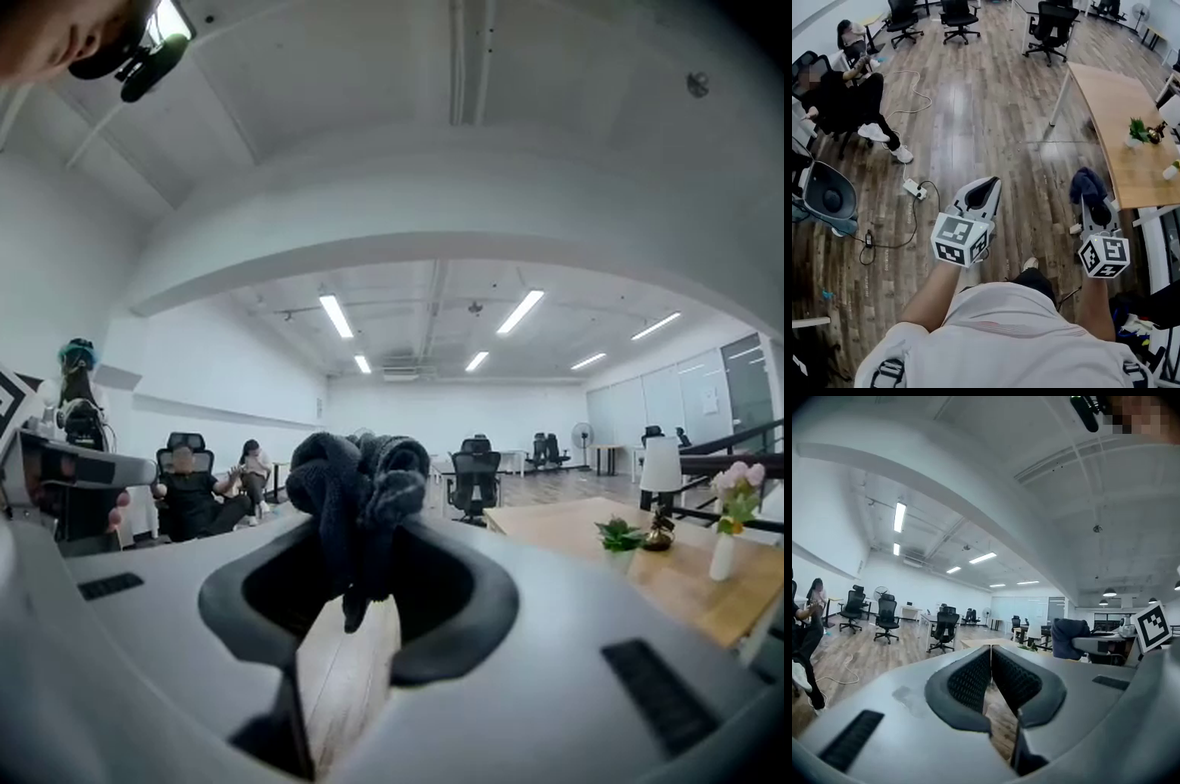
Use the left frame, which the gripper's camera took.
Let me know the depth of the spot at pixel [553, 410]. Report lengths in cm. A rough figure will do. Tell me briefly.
The spot at pixel [553, 410] sits 573 cm from the camera.

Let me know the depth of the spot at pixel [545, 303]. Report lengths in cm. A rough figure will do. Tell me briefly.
The spot at pixel [545, 303] sits 378 cm from the camera.

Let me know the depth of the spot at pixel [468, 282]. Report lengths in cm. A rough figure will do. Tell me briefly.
The spot at pixel [468, 282] sits 348 cm from the camera.

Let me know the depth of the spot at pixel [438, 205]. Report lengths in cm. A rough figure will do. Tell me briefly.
The spot at pixel [438, 205] sits 104 cm from the camera.

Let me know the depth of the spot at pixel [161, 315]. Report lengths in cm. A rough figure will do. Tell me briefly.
The spot at pixel [161, 315] sits 161 cm from the camera.

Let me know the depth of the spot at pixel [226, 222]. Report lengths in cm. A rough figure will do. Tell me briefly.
The spot at pixel [226, 222] sits 110 cm from the camera.

